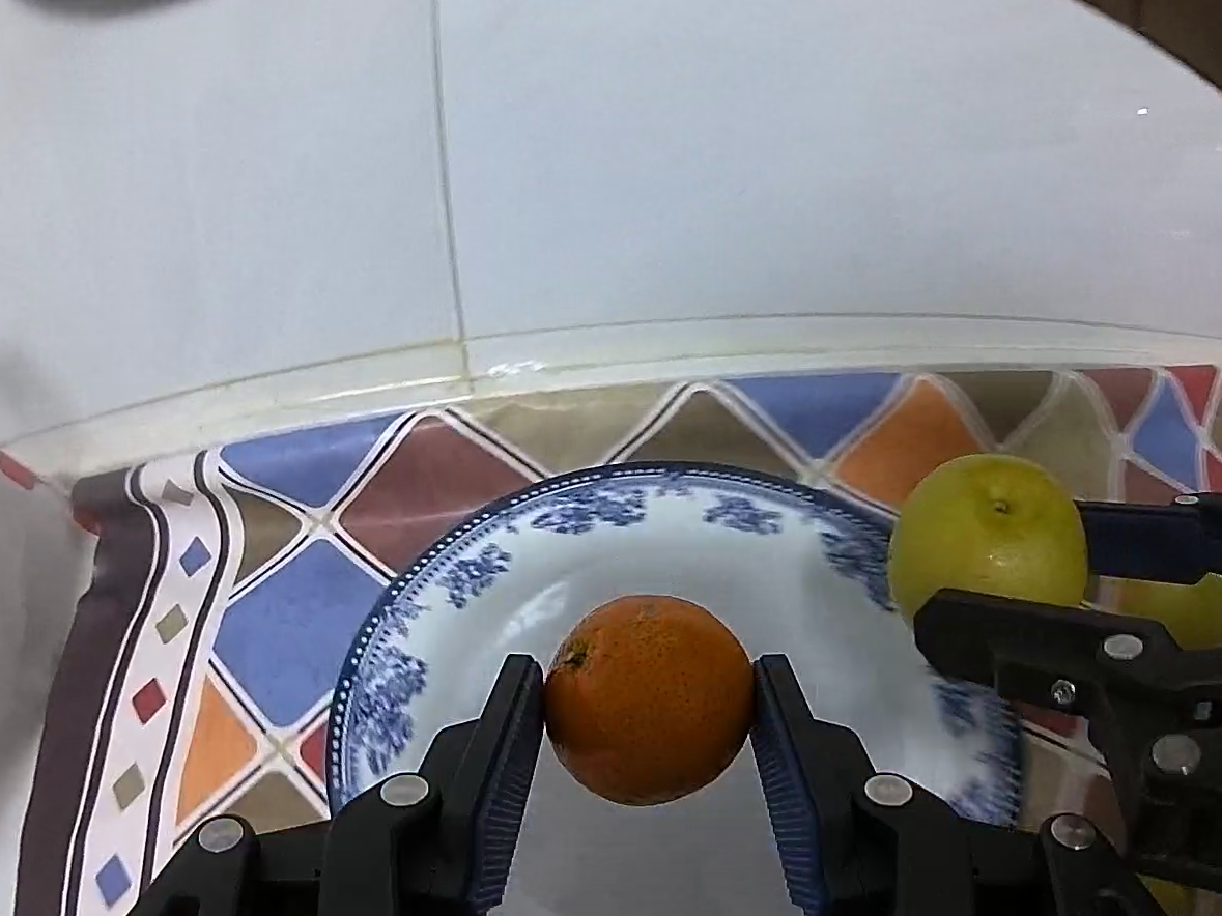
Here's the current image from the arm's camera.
What's the as-the-crow-flies distance from the large orange near (649, 695) to the apple near (989, 522), in inches? Round it. Digits only. 3
Find the depth of the large orange. I need it in inches. Round it. Digits only. 4
Is the large orange small enough across to fit a 2 inches opening? yes
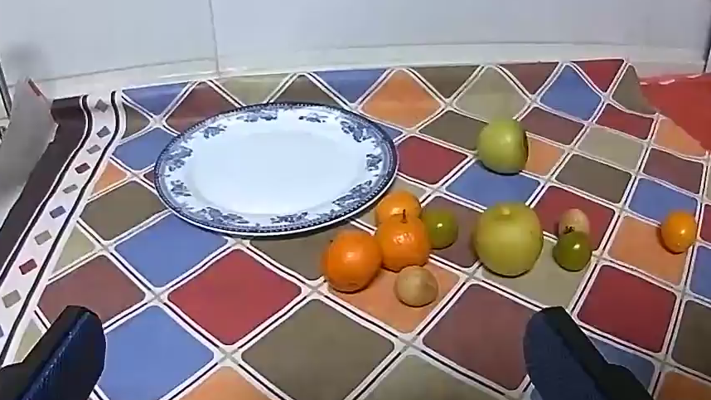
What's the as-the-crow-flies distance from the blue-and-white plate near (267, 168) to the large orange near (350, 266), in inches? Round it. Digits only. 7
Find the depth of the blue-and-white plate. I need it in inches. Round it. Digits only. 18
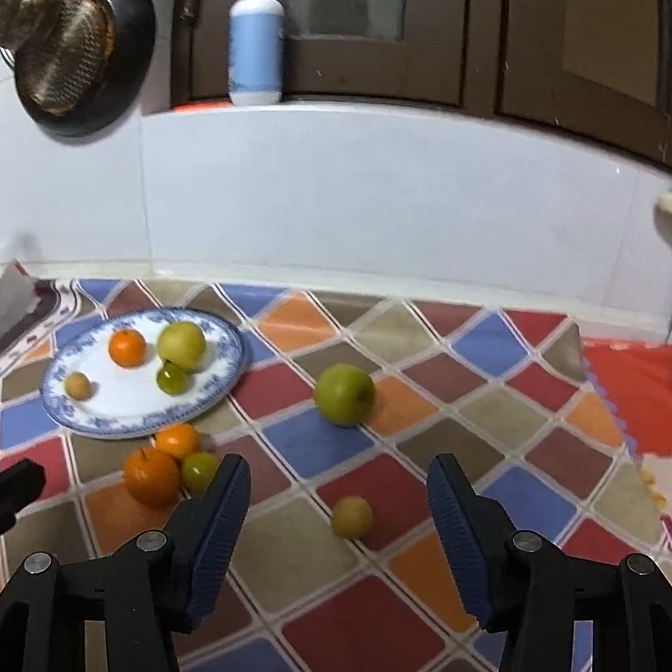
What's the as-the-crow-flies distance from the green apple near (345, 393) to the blue-rimmed plate near (128, 405), in inches? Round it. Digits only. 8
Find the depth of the blue-rimmed plate. I need it in inches. Round it. Digits only. 13
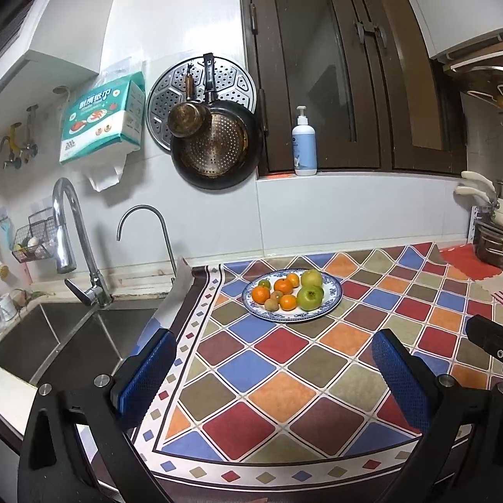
What's the as-the-crow-flies distance from the tall faucet near (99, 294) to the plate near (333, 292), in inches? Round it. Digits only. 25
Find the depth of the plate near (333, 292). I need it in inches. Round it. Digits only. 20
